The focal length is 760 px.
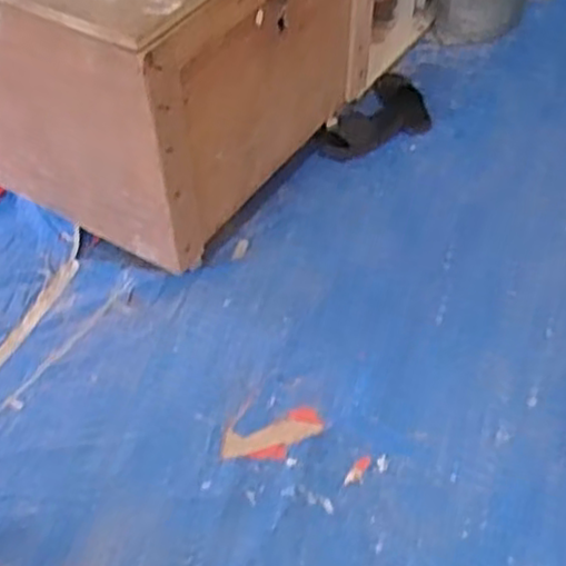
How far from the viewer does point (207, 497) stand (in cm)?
156.5

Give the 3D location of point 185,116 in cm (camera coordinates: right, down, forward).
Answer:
(-19.9, -33.6, 153.9)

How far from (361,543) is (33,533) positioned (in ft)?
2.165

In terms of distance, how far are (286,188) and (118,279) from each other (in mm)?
550

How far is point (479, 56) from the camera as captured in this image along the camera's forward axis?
244.6 cm

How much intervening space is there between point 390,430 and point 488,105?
113.8 cm

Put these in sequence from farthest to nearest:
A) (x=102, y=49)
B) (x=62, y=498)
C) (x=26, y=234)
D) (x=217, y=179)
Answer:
(x=26, y=234) → (x=217, y=179) → (x=62, y=498) → (x=102, y=49)

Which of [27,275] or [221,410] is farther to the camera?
[27,275]

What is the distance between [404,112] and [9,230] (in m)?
1.181

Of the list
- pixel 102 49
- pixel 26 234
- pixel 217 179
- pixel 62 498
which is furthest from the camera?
pixel 26 234

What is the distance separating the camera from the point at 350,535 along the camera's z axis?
4.942 ft

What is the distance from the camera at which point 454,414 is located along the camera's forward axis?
168.2 centimetres

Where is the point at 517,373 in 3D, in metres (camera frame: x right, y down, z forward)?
(0.534, 0.207, 1.744)

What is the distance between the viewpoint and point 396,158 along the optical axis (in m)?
2.186

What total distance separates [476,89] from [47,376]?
152.5 centimetres

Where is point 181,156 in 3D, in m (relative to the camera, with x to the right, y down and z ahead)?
(-0.213, -0.264, 1.588)

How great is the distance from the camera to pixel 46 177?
6.102 feet

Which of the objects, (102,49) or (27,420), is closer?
(102,49)

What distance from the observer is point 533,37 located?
250.3 cm

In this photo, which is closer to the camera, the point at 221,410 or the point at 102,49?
the point at 102,49

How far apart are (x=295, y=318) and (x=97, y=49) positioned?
2.599 feet

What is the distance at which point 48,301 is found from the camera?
1.869m

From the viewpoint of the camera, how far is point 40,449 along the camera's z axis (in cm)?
162.4
